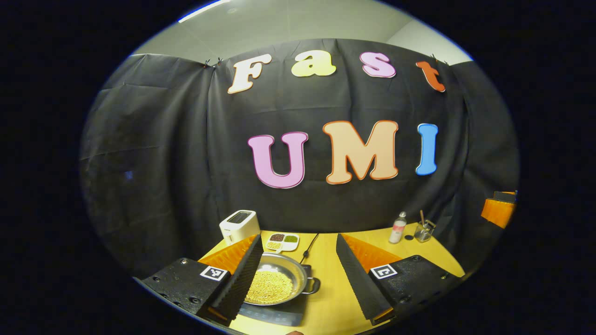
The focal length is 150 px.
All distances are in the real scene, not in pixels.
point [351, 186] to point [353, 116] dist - 36.0 centimeters
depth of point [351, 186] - 63.8 centimeters
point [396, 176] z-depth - 58.8 centimeters
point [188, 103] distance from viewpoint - 60.8 centimeters
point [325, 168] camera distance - 64.7 centimeters
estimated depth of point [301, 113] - 63.4 centimeters
